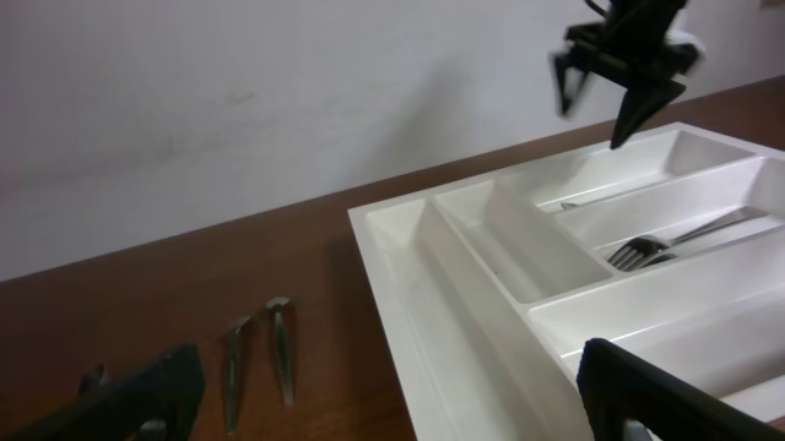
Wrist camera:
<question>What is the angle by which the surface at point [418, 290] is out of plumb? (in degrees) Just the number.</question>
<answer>89</answer>
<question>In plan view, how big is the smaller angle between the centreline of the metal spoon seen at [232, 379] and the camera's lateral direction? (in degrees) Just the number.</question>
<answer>77</answer>
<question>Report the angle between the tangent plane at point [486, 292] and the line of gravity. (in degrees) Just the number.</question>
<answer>13</answer>
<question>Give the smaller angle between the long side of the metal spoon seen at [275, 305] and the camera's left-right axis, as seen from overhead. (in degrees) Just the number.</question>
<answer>76</answer>
